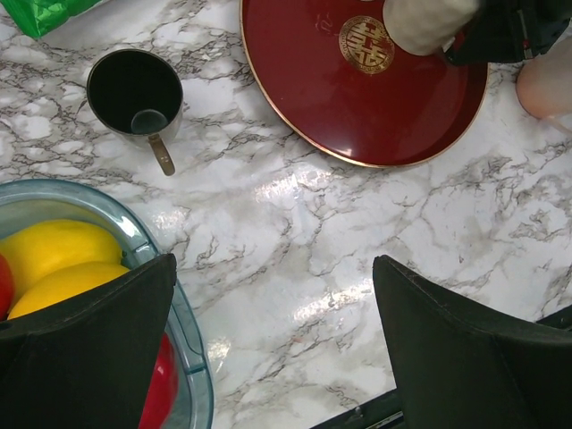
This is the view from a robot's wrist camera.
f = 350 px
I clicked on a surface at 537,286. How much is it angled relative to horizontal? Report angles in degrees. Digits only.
0
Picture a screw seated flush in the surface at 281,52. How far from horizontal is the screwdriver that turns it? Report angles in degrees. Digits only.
89
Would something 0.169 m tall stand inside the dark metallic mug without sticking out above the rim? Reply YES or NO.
NO
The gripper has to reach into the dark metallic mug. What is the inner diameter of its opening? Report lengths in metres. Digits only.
0.061
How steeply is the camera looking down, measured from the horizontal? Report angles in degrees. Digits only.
75
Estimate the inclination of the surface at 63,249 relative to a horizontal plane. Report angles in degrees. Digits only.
19
